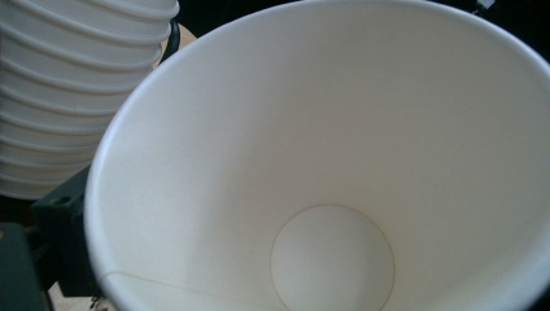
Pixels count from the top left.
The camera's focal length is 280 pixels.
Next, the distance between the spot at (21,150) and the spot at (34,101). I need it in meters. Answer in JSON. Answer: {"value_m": 0.034}
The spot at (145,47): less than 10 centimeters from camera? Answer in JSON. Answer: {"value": false}
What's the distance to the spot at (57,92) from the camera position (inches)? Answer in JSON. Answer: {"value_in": 5.2}
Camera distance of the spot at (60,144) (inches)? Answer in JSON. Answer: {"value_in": 5.9}
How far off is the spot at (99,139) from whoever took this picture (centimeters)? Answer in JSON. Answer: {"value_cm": 16.6}
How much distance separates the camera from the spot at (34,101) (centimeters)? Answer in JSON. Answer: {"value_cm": 12.9}
